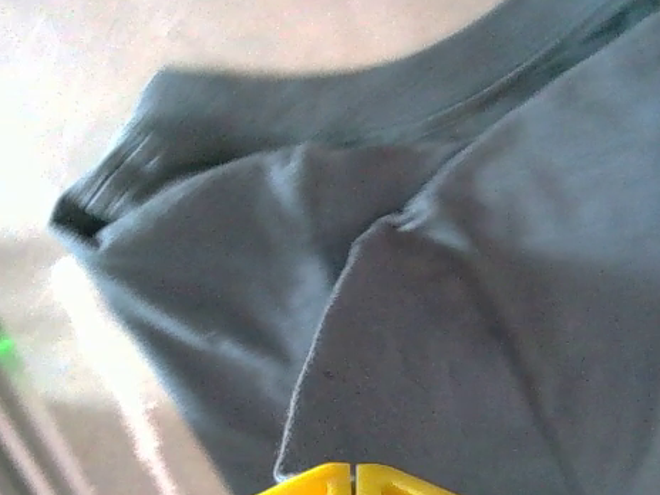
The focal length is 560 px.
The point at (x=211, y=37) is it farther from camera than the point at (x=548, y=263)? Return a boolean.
False

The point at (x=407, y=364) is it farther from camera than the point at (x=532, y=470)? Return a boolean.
False

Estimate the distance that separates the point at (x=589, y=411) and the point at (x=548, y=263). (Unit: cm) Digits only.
8.9

